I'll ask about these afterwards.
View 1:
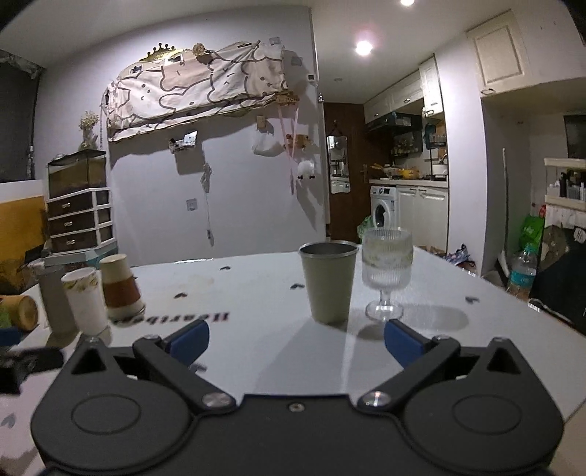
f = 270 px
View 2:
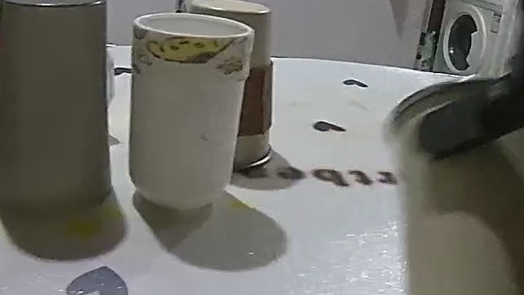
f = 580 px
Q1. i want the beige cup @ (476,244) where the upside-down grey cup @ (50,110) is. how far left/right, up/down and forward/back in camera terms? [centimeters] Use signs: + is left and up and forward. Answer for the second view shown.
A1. [19.0, 6.1, 9.8]

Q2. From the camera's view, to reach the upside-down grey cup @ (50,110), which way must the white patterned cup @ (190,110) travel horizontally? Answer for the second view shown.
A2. left

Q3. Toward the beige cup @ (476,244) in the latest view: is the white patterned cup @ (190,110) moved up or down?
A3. down

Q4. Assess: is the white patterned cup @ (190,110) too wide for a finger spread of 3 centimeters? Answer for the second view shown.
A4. Yes

